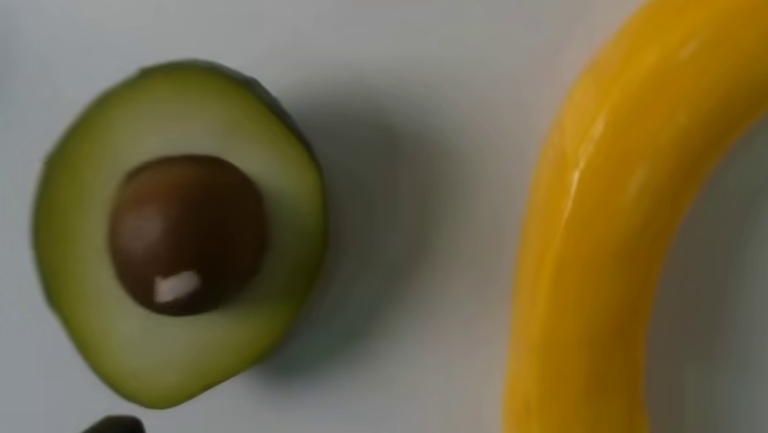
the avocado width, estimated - 3.0 inches
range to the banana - 8.1 inches
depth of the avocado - 7.3 inches
